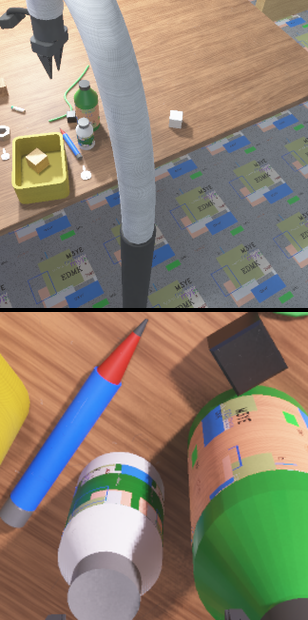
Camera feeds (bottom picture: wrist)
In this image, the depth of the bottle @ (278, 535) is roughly 23.5 centimeters.
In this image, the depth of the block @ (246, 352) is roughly 31.5 centimeters.
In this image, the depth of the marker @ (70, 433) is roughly 34.6 centimeters.
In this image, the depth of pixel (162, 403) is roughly 35.5 centimeters.
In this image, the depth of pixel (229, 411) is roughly 32.5 centimeters.
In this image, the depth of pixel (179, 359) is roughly 34.5 centimeters.
